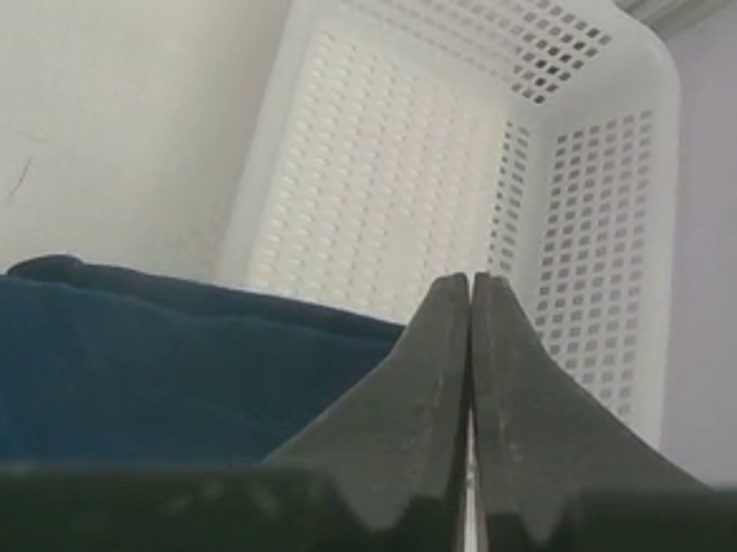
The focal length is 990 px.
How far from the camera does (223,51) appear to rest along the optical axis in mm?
597

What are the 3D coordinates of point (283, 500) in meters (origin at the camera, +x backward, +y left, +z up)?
(-0.035, 0.003, -0.008)

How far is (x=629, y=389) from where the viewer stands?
56.4 cm

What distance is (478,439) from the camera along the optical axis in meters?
0.089

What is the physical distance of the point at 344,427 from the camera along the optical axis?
91mm

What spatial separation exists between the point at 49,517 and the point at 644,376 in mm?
555

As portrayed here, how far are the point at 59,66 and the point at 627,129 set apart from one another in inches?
13.97

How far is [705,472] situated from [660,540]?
521 millimetres

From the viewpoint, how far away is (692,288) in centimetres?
56.9

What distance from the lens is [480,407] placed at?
9.6 centimetres

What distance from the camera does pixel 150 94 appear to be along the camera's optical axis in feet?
1.864

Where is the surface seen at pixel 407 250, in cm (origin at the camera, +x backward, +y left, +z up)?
(-62.3, -2.6, 1.7)

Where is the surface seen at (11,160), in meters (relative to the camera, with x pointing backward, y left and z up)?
(-0.524, 0.182, 0.061)

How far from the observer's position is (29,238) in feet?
1.698

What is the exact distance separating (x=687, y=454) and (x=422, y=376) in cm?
47.0

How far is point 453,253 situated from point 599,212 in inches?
3.93

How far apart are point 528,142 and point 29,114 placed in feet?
1.093

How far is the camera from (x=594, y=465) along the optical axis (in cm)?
7.9
